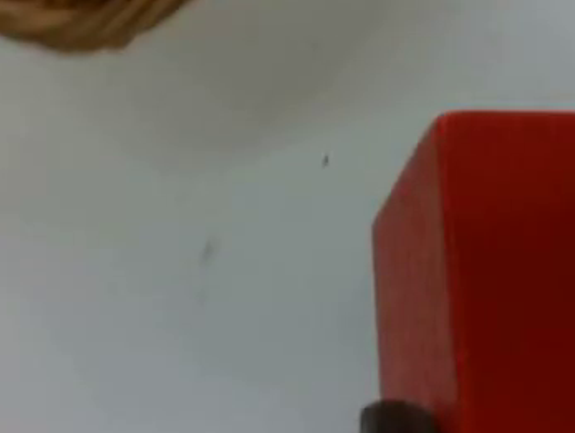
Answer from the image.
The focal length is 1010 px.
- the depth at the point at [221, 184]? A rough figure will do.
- 38 centimetres
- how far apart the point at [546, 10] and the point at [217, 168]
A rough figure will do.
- 16 centimetres
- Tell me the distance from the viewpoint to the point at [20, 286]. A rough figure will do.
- 36 centimetres
